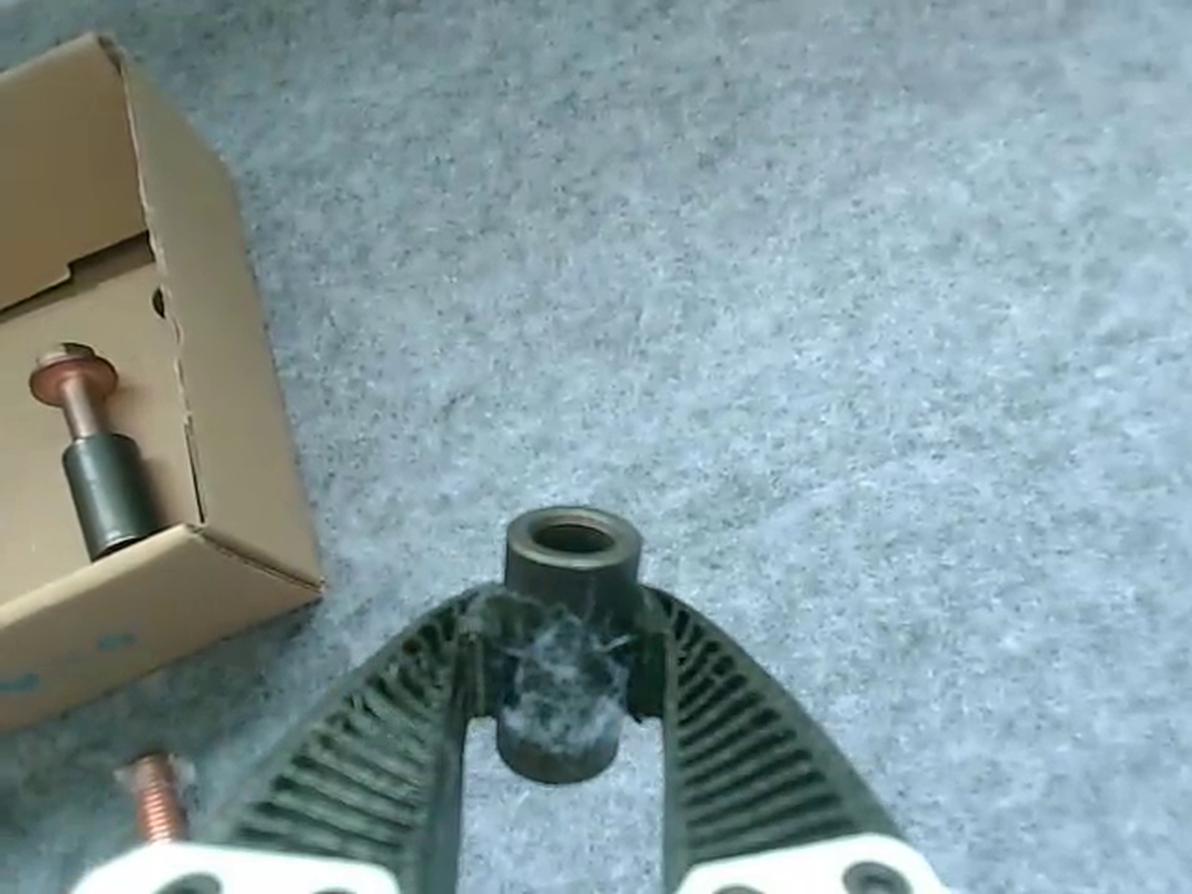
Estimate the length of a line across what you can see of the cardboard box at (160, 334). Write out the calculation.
Physical size: about 15.3 cm
Endpoints: (160, 97), (160, 665)
Size in pixels = 665 - 97 = 568 px
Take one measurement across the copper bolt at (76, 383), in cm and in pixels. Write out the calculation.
Physical size: about 2.1 cm
Endpoints: (47, 352), (101, 411)
Size in pixels = sqrt((101 - 47)^2 + (411 - 352)^2) = 80 px
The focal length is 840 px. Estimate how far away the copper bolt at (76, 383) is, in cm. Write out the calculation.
Depth = focal length * physical size / size in pixels = 840 * 2.1 / 80 = 22.1 cm
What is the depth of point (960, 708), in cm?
17.1
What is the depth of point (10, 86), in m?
0.219
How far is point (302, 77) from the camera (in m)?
0.279
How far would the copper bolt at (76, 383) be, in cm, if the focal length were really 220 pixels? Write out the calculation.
Depth = focal length * physical size / size in pixels = 220 * 2.1 / 80 = 5.8 cm
